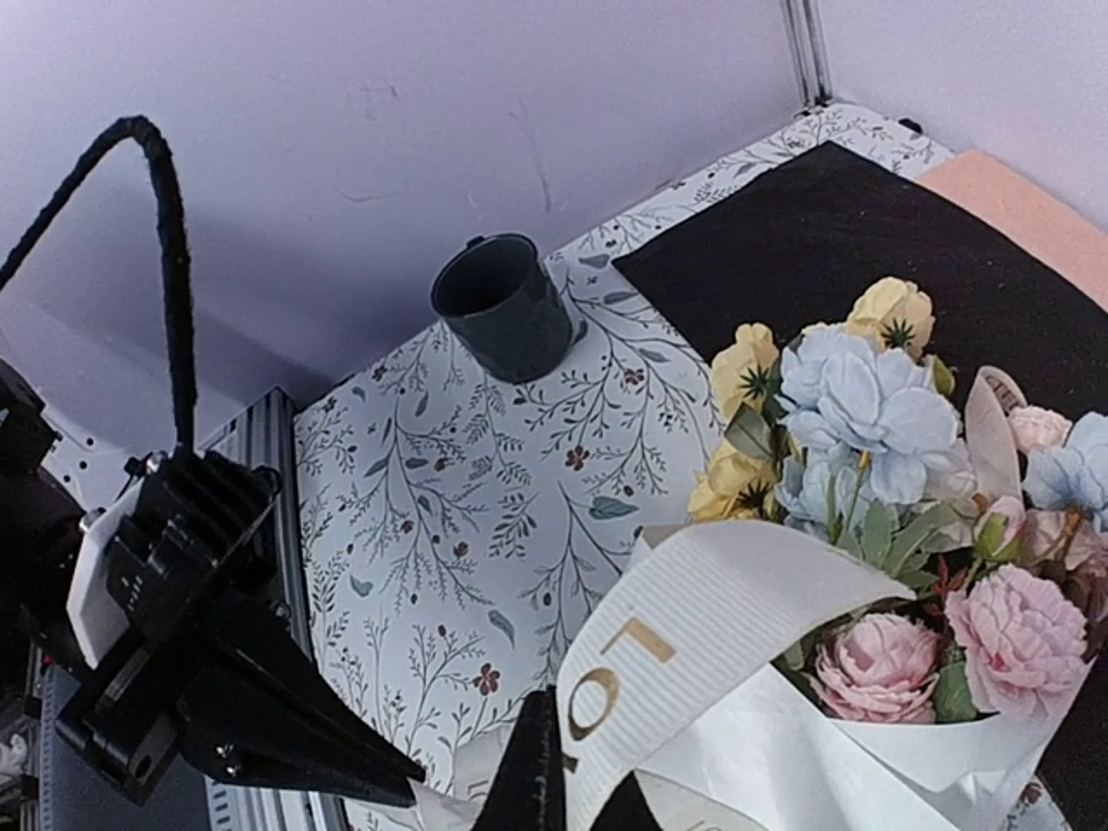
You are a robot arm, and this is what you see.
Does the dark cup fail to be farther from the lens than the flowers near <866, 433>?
No.
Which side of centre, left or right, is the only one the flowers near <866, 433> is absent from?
Left.
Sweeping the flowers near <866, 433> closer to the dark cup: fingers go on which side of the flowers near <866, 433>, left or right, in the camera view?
Right.
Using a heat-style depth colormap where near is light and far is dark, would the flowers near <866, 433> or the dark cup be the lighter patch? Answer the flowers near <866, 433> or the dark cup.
The flowers.
